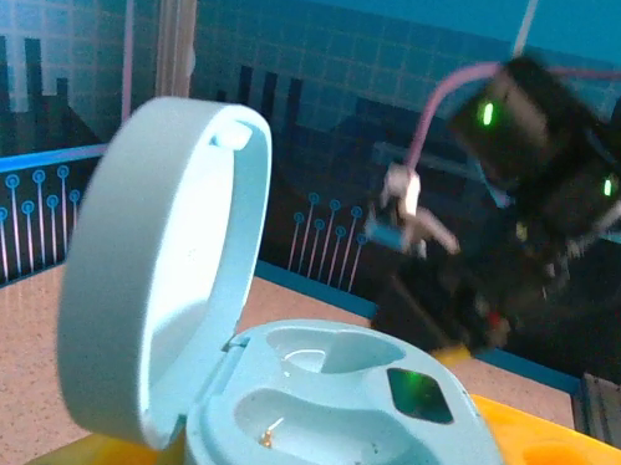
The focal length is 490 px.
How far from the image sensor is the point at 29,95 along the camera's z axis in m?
0.607

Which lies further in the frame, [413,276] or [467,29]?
[467,29]

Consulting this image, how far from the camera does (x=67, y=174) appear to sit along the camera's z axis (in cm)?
69.4

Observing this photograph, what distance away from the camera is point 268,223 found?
32.02 inches

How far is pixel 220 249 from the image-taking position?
9.4 centimetres

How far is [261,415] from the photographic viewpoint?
0.062 m

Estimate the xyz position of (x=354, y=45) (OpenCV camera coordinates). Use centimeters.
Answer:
(6.1, -26.0, 67.5)

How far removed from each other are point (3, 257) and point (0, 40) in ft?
0.870

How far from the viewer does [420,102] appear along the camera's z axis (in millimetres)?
659

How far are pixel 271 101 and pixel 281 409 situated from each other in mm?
723

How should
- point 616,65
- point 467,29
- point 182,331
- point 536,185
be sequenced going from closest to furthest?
1. point 182,331
2. point 536,185
3. point 616,65
4. point 467,29

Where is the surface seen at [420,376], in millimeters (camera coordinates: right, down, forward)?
(17, 22, 74)

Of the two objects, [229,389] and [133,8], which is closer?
[229,389]

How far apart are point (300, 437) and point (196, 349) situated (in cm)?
2.9

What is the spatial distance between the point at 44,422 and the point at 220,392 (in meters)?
0.466

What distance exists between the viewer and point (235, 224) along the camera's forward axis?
93mm

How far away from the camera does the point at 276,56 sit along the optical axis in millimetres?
725

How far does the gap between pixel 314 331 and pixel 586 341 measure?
689 mm

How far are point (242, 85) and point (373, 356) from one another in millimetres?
731

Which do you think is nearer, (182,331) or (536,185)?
(182,331)

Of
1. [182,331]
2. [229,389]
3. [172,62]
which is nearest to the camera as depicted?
[229,389]

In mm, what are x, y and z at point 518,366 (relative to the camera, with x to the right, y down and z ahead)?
(297, 191, 670)

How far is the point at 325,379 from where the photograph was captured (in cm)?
7.0
